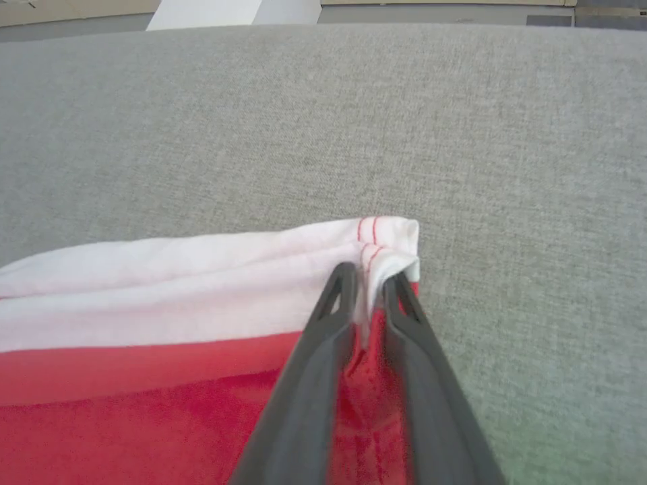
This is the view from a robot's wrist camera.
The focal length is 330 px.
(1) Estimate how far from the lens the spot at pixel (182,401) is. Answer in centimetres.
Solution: Maybe 11.2 centimetres.
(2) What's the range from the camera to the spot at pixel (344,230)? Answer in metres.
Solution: About 0.118 metres.
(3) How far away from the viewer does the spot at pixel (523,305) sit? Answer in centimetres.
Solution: The camera is 9.7 centimetres from the spot at pixel (523,305).
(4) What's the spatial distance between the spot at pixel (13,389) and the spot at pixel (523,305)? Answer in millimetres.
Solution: Looks like 182 millimetres.
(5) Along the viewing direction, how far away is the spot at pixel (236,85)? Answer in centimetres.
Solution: That's 17.2 centimetres.
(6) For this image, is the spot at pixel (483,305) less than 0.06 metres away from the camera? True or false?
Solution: false
